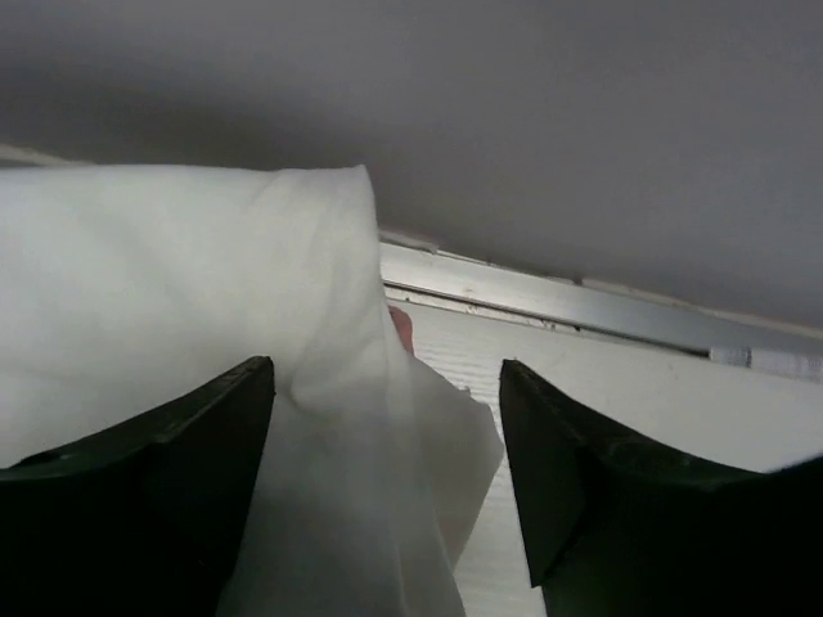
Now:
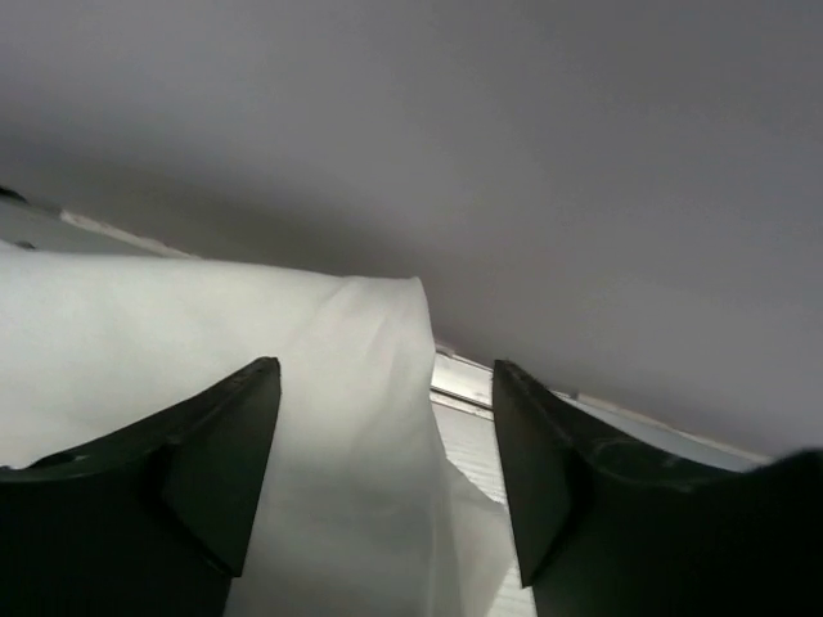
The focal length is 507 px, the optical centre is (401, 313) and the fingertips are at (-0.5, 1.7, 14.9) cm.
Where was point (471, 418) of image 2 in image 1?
[463, 317]
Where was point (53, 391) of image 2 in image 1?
out of view
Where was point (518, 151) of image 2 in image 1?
out of view
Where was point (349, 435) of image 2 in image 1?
[293, 350]
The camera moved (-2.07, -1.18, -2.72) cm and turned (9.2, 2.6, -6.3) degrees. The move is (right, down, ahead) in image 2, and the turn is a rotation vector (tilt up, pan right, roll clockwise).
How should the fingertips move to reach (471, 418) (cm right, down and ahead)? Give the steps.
Same point in image 1: (463, 317)
Lens distortion: small
With the camera's turn undone = (463, 317) rotated by (-9.2, -2.6, 6.3) degrees = (435, 405)
Shift in x = 435 − 471 = -36 px
Pixels from centre = 435 − 401 = 34 px
Depth = (focal length × move right − pixels from centre × move ahead) ÷ shift = (507 × (-2.07) − 34 × (-2.72)) ÷ (-36) = (-1049.49 − (-92.48)) ÷ (-36) = -957.01 ÷ (-36) = 26.6 cm
Right of the camera = (x − centre x) × depth ÷ focal length = (471 − 401) × 26.6 ÷ 507 = 3.7 cm
Down from the camera = (y − centre y) × depth ÷ focal length = (418 − 313) × 26.6 ÷ 507 = 5.5 cm
From the fingertips = (right, down, depth) − fingertips = (3.7, 5.5, 26.6) − (-0.5, 1.7, 14.9) = (4.2, 3.8, 11.7) cm
If I closed now, would that point be between the fingertips? no
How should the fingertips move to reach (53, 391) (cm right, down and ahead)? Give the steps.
Same point in image 1: out of view, so can't triangulate
Estimated depth ≈ 16.8 cm
Right of the camera ≈ -11.7 cm
Down from the camera ≈ 2.6 cm
From the fingertips = (right, down, depth) − fingertips = (-11.7, 2.6, 16.8) − (-0.5, 1.7, 14.9) = (-11.2, 0.9, 1.9) cm
If I closed now, would that point be between the fingertips? no
